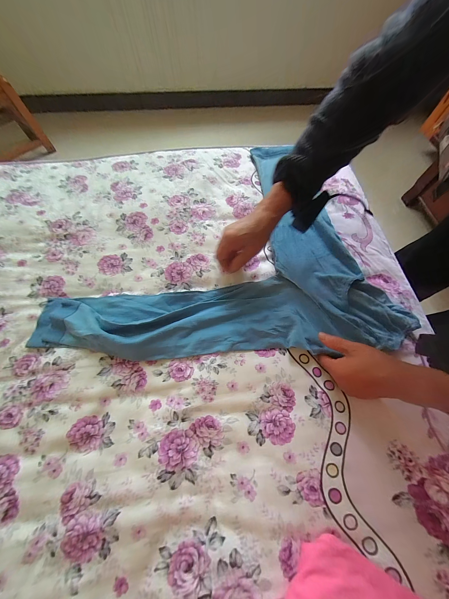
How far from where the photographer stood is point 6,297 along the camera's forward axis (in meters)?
0.379

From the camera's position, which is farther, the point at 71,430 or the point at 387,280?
the point at 387,280

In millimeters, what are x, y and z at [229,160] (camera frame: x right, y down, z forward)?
(13, -368, 526)

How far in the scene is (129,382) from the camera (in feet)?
1.042

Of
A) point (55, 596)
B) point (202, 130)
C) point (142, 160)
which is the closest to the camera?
point (55, 596)

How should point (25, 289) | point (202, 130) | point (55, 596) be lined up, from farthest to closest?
1. point (202, 130)
2. point (25, 289)
3. point (55, 596)

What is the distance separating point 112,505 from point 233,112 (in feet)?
8.325

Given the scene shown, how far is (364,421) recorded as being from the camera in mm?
296

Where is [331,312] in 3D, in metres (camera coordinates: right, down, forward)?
(0.189, 0.022, 0.352)

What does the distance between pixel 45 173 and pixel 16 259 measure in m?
0.268

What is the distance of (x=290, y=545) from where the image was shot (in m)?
0.242

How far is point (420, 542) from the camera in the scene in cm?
24.0

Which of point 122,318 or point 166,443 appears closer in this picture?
point 166,443

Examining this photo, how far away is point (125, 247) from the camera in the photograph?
0.415m

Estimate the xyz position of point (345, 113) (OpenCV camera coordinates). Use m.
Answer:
(0.162, -0.250, 0.267)

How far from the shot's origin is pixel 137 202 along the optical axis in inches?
17.82

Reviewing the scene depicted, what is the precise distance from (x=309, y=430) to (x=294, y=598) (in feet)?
0.519

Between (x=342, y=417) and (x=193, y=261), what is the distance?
1.192 ft

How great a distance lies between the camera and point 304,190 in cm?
31.0

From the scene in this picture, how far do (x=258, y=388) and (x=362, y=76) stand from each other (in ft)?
1.427

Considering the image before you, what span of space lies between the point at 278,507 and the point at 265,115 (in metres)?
2.768

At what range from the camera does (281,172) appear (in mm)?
301

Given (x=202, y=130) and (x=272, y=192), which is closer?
(x=272, y=192)
